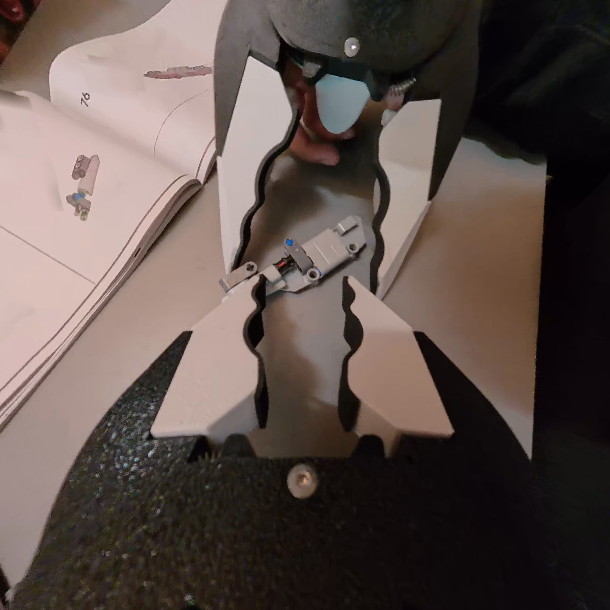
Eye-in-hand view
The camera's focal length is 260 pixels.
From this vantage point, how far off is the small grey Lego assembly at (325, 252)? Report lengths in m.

about 0.159 m

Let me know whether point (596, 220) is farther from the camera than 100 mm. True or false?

true

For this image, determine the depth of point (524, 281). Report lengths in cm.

about 18.1 cm

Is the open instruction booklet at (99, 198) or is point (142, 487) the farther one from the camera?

the open instruction booklet at (99, 198)

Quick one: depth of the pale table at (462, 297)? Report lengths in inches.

about 6.8 in

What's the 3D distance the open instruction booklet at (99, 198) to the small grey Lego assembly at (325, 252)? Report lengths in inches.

about 5.6 in

